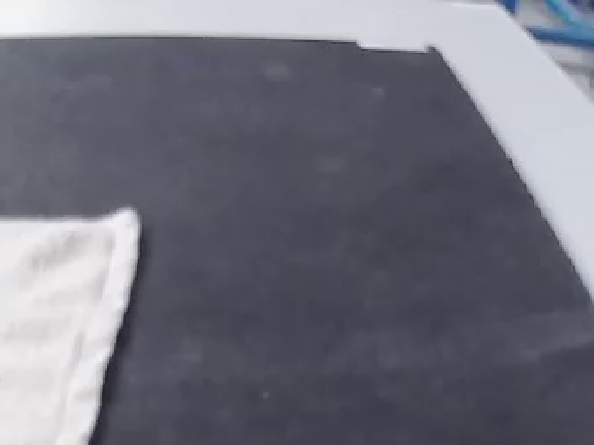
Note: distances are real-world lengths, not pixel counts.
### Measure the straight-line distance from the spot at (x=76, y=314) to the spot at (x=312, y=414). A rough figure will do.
130 millimetres.

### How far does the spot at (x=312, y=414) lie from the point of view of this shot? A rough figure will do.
407 millimetres.

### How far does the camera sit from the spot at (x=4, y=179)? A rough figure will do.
593 millimetres.

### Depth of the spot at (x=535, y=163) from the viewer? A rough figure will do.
668 millimetres.

